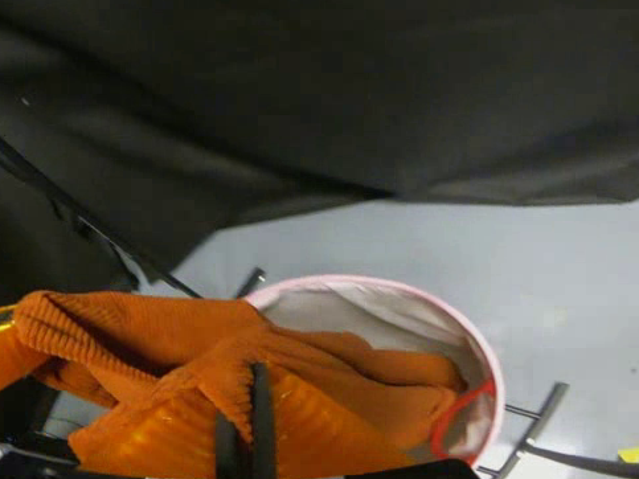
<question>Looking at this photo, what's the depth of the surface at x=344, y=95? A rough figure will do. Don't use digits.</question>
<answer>Twenty-six inches.</answer>
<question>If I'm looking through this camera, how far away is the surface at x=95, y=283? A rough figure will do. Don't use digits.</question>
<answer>Forty-six inches.</answer>
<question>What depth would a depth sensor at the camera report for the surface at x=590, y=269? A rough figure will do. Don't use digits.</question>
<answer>Twenty-eight inches.</answer>
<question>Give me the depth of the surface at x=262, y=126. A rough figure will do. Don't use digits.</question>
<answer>Thirty inches.</answer>
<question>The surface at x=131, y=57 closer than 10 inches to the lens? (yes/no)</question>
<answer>No.</answer>
